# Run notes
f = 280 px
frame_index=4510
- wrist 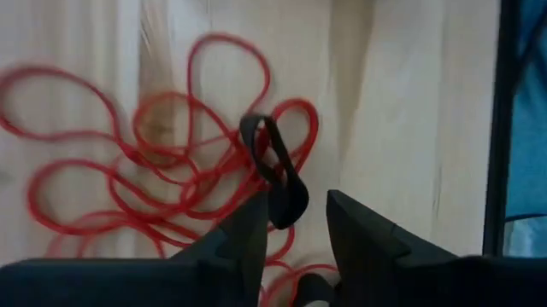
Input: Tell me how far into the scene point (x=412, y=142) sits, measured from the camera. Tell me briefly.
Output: About 17.3 centimeters from the camera.
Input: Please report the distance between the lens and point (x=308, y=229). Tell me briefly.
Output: 15.3 centimeters.
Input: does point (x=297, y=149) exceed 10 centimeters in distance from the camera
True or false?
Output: True
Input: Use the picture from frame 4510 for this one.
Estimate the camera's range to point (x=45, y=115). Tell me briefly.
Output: 11.1 centimeters, roughly.
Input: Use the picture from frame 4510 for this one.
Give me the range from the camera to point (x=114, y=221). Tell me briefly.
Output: 12.1 centimeters.
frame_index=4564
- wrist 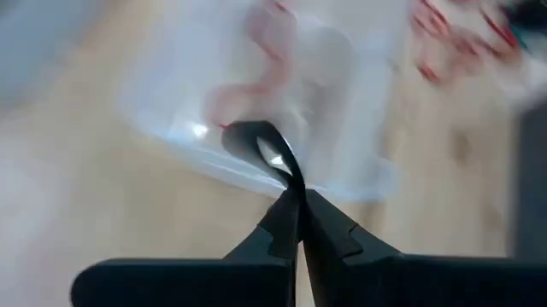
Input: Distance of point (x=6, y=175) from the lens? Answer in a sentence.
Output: I'd say 18.3 centimeters.
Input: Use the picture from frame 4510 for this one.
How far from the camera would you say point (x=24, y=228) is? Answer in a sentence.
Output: It's roughly 11.1 centimeters from the lens.
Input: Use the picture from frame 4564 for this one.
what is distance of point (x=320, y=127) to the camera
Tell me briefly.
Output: 23.2 centimeters, roughly.
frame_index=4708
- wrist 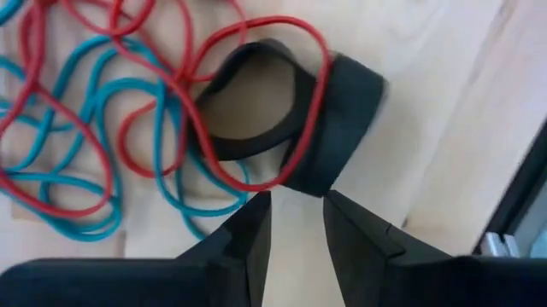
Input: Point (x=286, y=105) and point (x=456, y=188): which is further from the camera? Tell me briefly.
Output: Point (x=456, y=188), by depth.
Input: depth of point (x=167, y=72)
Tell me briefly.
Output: Estimated at 9.9 centimeters.
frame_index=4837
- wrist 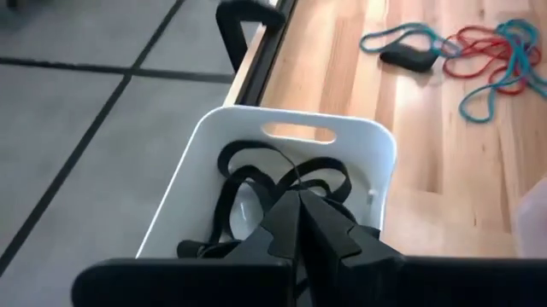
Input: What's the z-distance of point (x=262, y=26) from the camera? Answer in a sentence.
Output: It's about 35.5 centimeters away.
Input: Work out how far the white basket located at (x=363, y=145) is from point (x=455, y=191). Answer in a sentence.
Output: That's roughly 9.9 centimeters.
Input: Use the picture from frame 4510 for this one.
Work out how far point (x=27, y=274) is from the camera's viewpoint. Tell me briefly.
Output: Estimated at 3.5 centimeters.
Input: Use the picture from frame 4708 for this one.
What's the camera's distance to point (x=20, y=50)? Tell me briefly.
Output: Approximately 9.3 centimeters.
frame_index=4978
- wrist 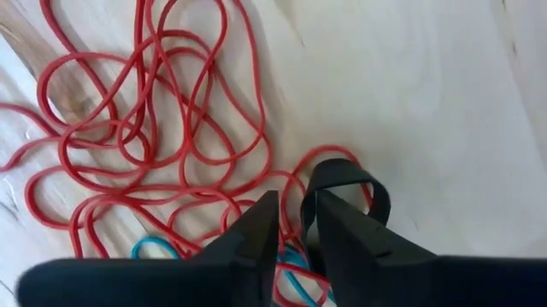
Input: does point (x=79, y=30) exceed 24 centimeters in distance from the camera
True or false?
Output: False
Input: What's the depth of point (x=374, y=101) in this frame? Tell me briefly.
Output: 11.7 centimeters.
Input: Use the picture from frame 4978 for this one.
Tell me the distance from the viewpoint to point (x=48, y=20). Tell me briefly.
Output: Estimated at 10.9 centimeters.
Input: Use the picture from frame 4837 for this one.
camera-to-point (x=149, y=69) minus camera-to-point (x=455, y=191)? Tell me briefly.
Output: by 154.9 centimeters
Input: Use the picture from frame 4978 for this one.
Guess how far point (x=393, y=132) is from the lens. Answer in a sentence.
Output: It's about 12.0 centimeters away.
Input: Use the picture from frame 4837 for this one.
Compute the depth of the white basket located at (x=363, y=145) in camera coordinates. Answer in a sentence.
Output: I'd say 19.5 centimeters.
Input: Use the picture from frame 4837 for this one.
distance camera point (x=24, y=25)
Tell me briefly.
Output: 240.1 centimeters from the camera.
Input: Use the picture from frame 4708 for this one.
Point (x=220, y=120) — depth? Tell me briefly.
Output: Approximately 11.1 centimeters.
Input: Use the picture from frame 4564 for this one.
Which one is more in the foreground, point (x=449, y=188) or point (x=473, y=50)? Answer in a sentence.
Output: Point (x=449, y=188) is in front.
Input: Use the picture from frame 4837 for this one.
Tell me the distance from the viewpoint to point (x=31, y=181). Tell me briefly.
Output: Estimated at 147.0 centimeters.
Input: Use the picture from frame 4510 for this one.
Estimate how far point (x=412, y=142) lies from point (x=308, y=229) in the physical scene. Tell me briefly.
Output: Around 8.6 centimeters, point to point.
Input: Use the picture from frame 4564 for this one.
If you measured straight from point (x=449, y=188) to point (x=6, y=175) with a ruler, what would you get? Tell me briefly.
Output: Somewhere around 33.2 centimeters.
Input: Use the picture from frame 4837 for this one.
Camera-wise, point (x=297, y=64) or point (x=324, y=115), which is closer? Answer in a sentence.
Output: The closer one is point (x=324, y=115).
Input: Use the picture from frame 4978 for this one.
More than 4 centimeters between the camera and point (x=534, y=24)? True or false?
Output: True
